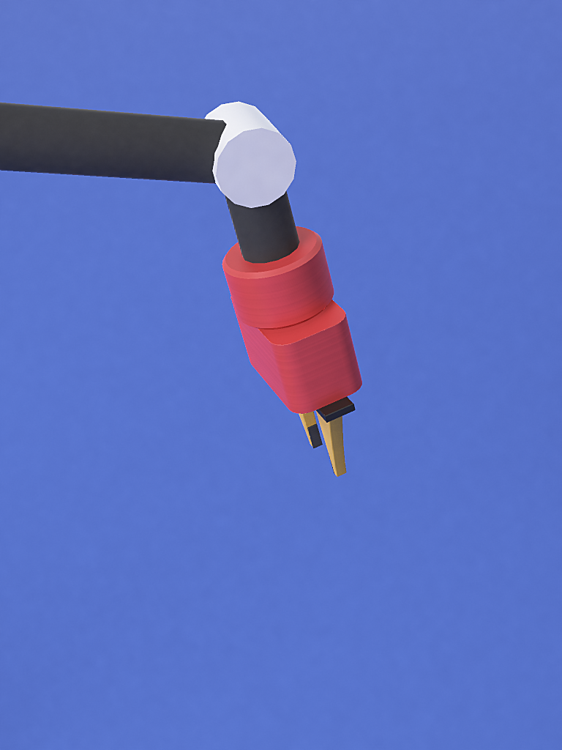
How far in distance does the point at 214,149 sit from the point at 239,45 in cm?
250.1

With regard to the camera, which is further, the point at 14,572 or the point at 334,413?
the point at 14,572

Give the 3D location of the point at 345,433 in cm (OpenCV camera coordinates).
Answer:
(8.4, 7.7, 152.7)

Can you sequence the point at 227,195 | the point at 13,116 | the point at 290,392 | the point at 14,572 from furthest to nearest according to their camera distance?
1. the point at 14,572
2. the point at 290,392
3. the point at 227,195
4. the point at 13,116

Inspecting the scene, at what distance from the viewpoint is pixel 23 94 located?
2881mm

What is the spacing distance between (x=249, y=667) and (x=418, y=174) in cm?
131.4

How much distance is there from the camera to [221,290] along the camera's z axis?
6.243ft

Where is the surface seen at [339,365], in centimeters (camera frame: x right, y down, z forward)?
(3.9, -0.7, 79.4)

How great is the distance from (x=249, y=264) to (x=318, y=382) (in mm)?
93

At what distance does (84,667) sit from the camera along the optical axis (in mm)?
1199

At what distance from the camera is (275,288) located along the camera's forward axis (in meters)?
0.772

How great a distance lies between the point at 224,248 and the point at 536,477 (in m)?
0.818

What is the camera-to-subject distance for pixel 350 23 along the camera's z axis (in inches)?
127.19

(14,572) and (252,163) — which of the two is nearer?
(252,163)

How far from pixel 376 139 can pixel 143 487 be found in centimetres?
123.0

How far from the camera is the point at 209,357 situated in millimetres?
1719

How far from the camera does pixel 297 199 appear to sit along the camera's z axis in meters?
2.202

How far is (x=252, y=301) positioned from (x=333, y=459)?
5.68 inches

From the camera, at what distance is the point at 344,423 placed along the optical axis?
154.7 centimetres

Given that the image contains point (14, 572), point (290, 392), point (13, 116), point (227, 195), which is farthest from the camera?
point (14, 572)

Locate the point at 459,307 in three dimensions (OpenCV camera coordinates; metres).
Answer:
(0.274, -0.104, 1.799)

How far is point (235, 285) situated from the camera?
785mm
